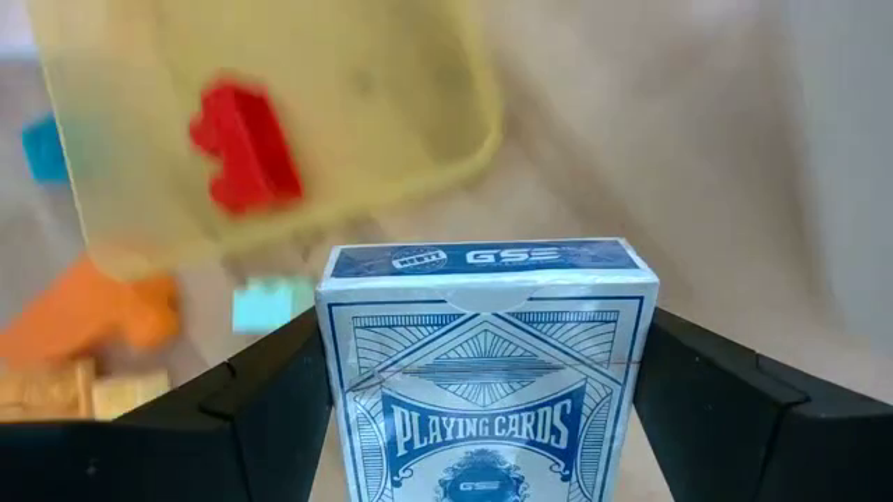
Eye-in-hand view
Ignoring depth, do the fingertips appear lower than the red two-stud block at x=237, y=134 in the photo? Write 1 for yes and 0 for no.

1

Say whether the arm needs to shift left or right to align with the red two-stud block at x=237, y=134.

left

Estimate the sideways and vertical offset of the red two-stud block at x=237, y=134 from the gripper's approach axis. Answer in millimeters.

left: 116, up: 30

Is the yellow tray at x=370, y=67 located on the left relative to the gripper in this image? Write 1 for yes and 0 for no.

1

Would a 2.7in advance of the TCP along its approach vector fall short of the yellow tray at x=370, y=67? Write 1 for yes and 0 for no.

1

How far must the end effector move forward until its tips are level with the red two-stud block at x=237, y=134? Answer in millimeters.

142

